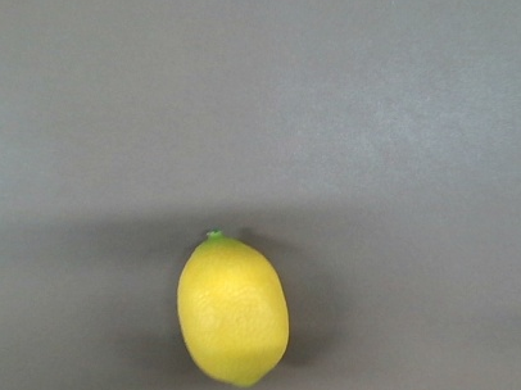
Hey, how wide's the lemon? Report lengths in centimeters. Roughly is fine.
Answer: 7 cm
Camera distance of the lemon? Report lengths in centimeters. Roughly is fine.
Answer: 27 cm
